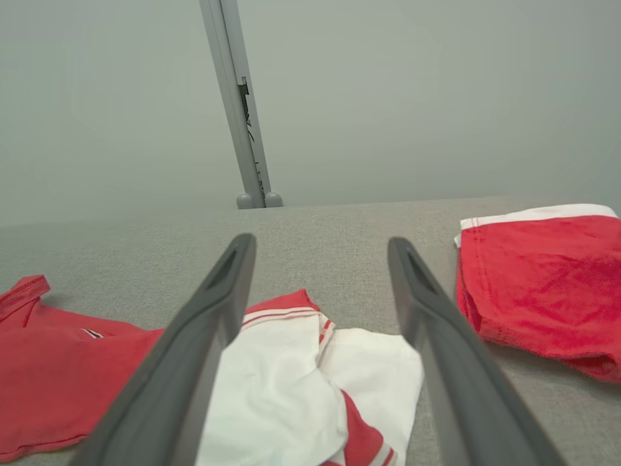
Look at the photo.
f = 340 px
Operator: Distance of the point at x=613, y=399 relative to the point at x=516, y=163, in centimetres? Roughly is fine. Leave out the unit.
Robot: 60
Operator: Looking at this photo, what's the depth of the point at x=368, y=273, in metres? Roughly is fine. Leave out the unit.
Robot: 0.34
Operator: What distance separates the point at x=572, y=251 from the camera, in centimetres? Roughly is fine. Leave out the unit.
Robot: 26
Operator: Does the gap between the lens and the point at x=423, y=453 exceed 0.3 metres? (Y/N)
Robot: N.
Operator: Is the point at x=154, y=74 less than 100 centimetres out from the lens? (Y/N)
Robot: Y.
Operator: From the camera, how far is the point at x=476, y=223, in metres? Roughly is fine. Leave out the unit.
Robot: 0.34
